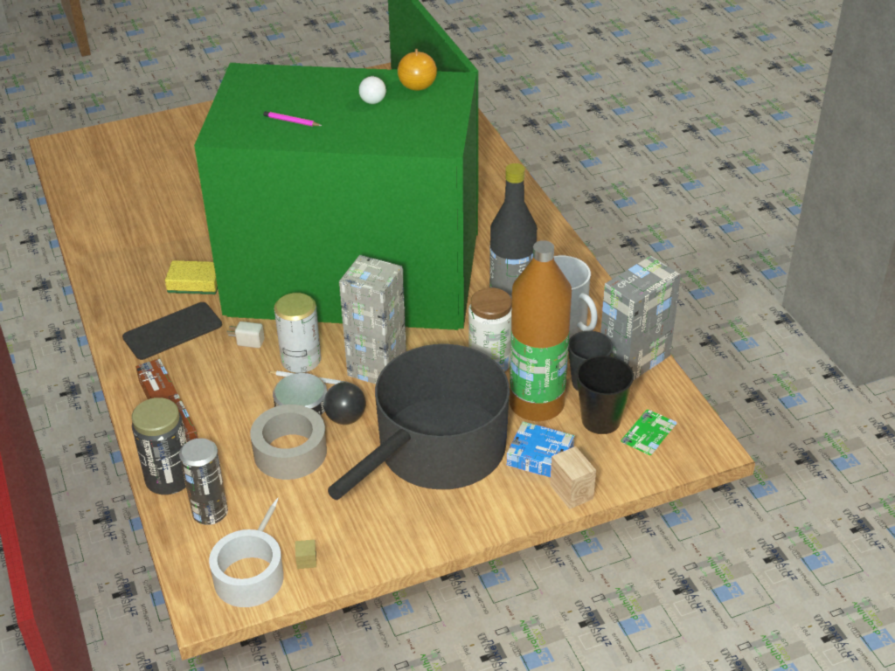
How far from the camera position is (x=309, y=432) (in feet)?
6.759

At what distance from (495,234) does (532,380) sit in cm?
26.0

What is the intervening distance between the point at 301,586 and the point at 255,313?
583 mm

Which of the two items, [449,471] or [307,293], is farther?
[307,293]

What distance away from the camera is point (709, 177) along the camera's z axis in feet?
13.699

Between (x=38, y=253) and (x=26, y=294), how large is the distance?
0.616 feet

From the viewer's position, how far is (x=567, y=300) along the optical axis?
1960 mm

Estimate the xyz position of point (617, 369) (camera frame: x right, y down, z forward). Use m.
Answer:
(0.262, 0.052, 2.067)

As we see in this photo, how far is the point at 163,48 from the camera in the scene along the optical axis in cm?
481.9

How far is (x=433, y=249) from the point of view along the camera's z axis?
2.152 metres

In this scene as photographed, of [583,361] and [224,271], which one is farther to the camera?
[224,271]

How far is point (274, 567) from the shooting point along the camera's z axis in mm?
1830

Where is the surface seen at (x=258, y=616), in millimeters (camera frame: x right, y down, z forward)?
(-258, 383, 1828)

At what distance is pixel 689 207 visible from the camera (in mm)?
4061

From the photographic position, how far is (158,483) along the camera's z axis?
1.971 m

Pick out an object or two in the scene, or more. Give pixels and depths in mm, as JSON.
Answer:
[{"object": "bottle", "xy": [511, 233], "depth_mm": 2134}]

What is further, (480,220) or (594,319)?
(480,220)

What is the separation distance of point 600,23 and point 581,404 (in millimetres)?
3142
